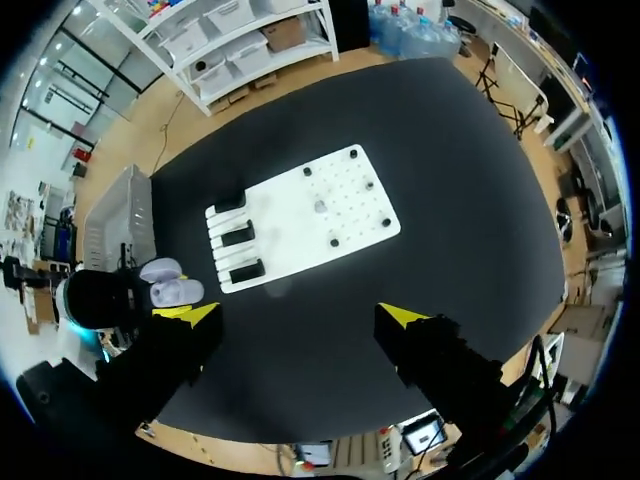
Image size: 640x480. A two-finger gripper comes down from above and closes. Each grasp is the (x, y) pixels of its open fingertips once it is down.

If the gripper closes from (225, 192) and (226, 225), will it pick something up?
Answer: Yes

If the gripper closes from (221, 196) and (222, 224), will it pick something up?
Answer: Yes

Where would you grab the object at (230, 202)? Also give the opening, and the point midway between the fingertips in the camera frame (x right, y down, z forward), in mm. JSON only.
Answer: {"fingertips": [[232, 186], [238, 223]], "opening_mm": 70, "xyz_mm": [-121, -48, 338]}

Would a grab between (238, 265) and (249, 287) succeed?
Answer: Yes

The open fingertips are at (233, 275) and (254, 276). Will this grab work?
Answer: No

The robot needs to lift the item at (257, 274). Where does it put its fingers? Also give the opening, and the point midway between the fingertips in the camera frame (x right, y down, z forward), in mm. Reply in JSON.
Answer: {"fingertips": [[250, 259], [258, 285]], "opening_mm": 42, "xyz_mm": [-81, 60, 316]}

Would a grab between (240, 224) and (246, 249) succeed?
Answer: Yes

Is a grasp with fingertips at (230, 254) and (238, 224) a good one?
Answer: Yes

